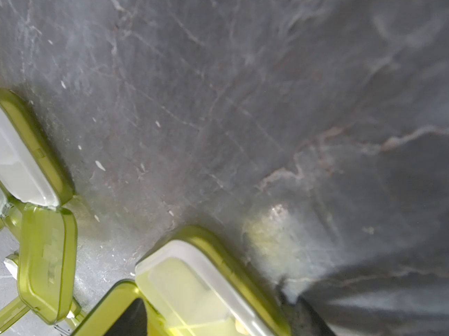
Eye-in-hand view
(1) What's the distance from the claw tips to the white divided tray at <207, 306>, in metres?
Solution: 0.010
